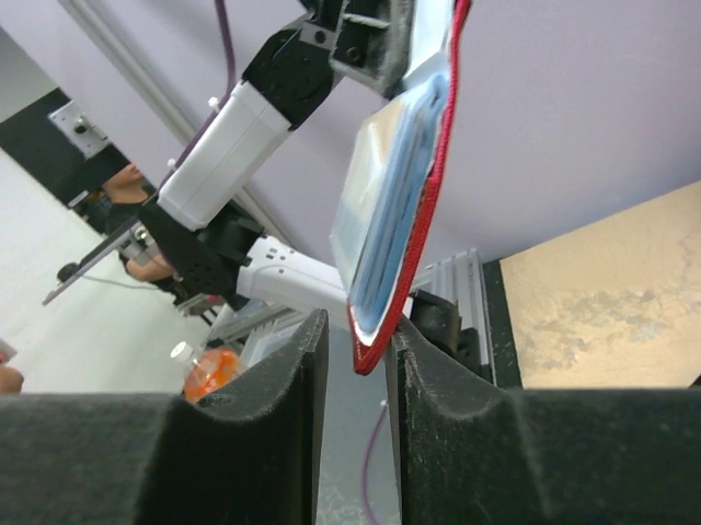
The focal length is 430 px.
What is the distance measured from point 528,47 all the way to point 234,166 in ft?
1.432

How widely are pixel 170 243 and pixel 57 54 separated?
0.720 m

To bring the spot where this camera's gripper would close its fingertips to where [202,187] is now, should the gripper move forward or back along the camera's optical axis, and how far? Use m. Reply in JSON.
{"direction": "forward", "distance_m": 0.261}

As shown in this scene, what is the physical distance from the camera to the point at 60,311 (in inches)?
95.25

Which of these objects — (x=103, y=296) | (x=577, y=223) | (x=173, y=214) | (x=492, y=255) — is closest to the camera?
(x=173, y=214)

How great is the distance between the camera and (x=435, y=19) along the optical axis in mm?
162

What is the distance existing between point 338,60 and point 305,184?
52.9cm

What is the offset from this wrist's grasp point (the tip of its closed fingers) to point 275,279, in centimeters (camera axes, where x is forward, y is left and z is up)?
(32.6, 9.0, 0.4)

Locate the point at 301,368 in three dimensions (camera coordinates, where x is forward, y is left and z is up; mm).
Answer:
(91, 12, -21)

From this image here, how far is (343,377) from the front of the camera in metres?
0.729

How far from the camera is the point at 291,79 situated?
0.322 m

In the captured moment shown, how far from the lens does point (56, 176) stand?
1.020m

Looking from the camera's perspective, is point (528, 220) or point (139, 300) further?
point (139, 300)

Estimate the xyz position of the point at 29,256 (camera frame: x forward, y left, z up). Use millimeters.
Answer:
(2408, 1865, 67)

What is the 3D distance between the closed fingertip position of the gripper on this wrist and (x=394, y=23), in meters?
0.132

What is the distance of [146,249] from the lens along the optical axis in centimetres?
115.6

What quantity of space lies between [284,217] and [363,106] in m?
0.256

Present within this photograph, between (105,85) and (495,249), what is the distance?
2.777ft

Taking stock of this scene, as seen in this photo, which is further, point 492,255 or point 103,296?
point 103,296

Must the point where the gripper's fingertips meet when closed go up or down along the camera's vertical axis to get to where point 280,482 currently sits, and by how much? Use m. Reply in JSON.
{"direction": "down", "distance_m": 0.017}

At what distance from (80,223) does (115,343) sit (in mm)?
815

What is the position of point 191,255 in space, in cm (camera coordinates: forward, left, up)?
(45.5, 17.7, 1.4)

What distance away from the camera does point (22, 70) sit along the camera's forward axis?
8.991 feet

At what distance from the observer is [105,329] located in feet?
8.424

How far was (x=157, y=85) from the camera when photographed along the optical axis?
2.191 ft

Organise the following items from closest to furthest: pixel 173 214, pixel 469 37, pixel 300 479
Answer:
1. pixel 300 479
2. pixel 173 214
3. pixel 469 37

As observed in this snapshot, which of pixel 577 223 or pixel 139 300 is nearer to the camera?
pixel 577 223
